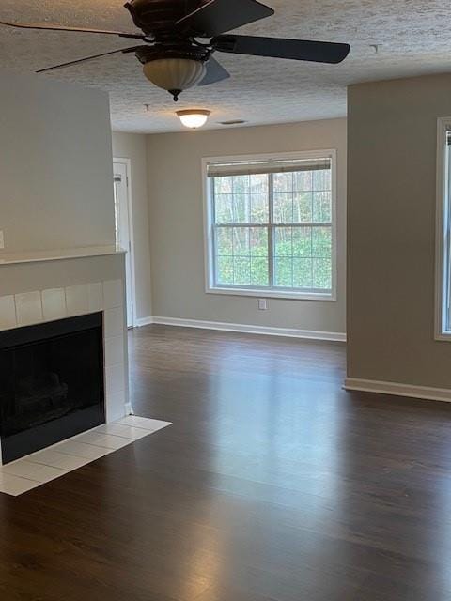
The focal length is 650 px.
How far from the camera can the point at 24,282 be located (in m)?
3.88

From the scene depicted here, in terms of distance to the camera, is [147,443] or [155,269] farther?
[155,269]

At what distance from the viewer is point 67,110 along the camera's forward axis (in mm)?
4445

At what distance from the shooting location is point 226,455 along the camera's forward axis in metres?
3.90

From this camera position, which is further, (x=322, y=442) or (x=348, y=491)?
(x=322, y=442)

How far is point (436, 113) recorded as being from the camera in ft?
15.6

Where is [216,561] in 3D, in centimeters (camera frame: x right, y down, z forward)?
(-4, 109, 274)

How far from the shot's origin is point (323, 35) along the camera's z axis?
3.45 meters

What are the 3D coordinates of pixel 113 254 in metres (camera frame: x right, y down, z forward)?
(-0.78, -0.32, 4.55)

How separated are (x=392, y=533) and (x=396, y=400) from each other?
83.0 inches

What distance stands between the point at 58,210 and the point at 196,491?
211 centimetres

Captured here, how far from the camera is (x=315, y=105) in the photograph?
5.94 meters

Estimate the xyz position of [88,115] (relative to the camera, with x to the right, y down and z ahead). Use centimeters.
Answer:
(-97, -131, 463)

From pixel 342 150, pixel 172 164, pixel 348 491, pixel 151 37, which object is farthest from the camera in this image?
pixel 172 164

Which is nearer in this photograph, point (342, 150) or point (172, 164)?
point (342, 150)

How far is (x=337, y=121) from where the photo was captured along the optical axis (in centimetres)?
690

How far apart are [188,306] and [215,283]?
50cm

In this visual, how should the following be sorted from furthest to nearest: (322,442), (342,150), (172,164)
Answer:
(172,164) > (342,150) > (322,442)

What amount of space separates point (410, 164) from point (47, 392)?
3.06 m

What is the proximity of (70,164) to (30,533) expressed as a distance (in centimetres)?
248

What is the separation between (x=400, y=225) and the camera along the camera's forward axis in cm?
497

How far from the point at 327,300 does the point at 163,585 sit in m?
4.94

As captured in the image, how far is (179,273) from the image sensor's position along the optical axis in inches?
327
